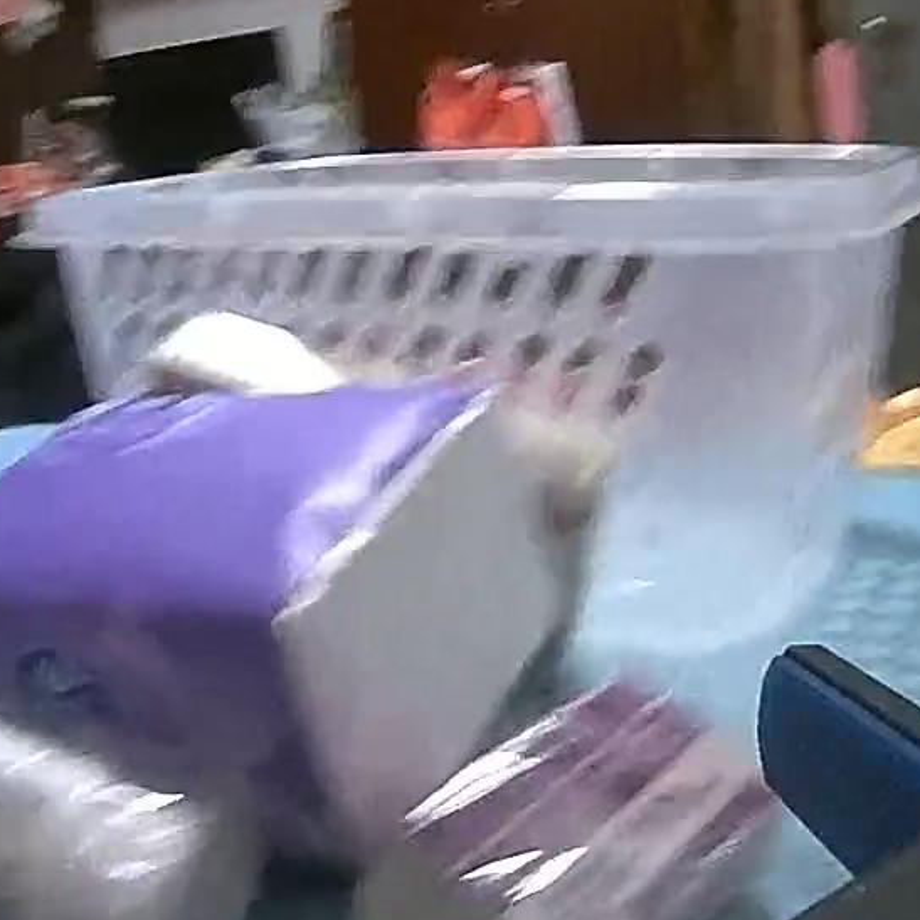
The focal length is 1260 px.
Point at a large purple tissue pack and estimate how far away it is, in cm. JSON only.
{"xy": [298, 601], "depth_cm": 20.6}
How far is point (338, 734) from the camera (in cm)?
20.9
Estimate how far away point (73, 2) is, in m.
3.557
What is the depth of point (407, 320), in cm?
34.2
